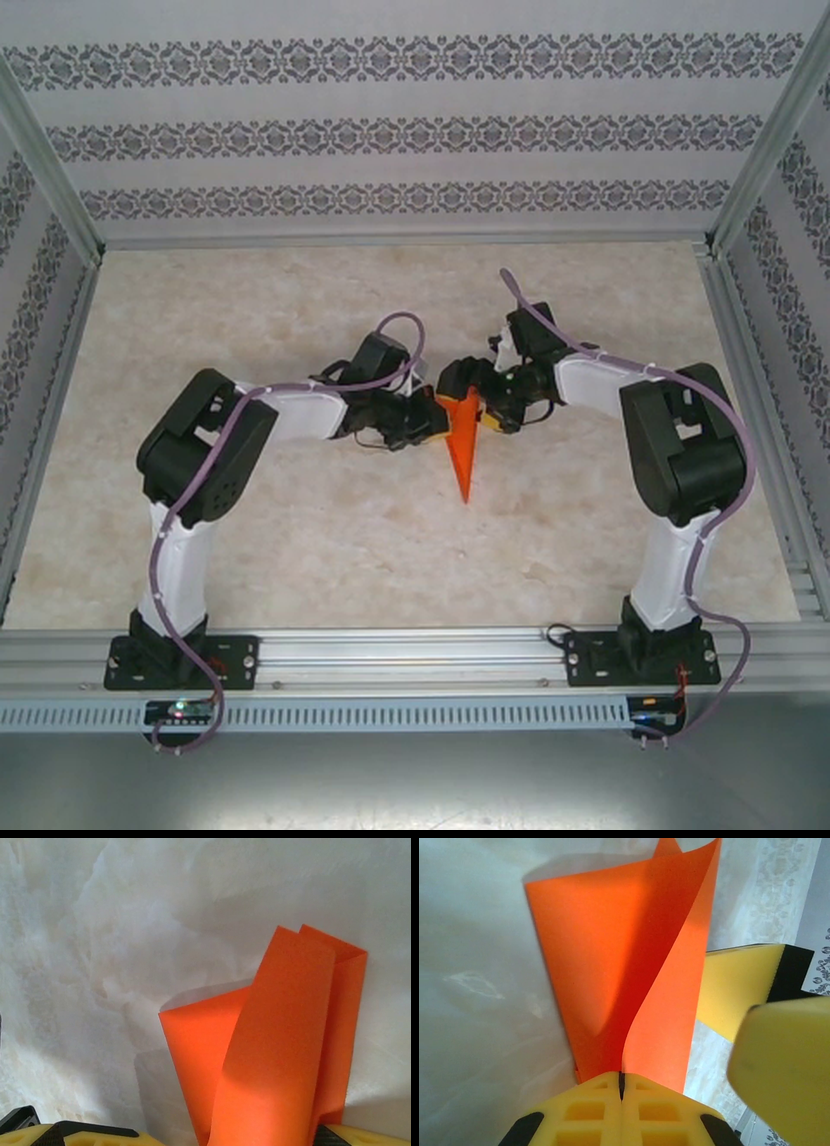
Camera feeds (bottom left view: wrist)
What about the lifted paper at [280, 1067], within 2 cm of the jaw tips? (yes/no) no
